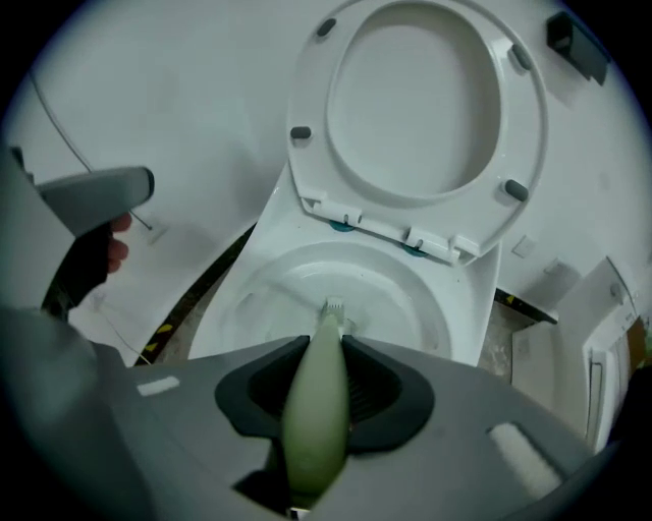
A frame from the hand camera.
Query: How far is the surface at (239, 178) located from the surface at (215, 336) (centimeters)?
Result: 71.3
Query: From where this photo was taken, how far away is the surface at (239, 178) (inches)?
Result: 24.5
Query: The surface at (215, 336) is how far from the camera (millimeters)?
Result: 174
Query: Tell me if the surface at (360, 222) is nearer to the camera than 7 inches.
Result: Nope.
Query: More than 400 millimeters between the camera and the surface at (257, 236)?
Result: Nope.
